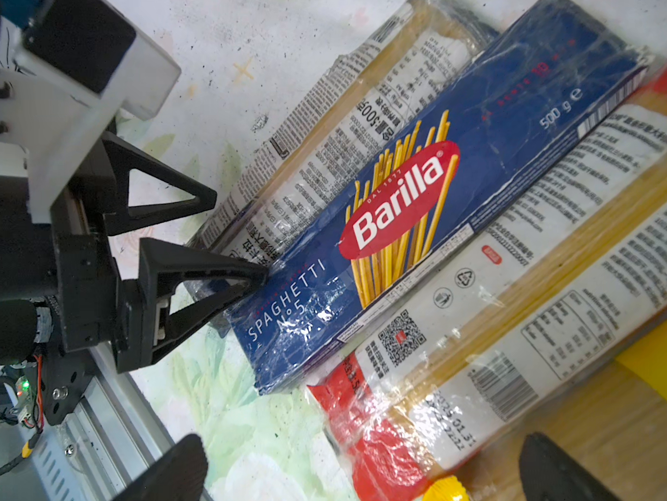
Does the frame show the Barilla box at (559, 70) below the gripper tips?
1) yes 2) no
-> 2
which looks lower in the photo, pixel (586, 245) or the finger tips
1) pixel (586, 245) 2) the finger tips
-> 2
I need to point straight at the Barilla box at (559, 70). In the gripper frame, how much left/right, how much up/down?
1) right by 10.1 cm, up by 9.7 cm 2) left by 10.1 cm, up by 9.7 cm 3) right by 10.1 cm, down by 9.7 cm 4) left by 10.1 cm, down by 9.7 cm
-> 1
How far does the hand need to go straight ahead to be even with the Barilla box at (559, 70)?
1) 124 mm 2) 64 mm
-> 1
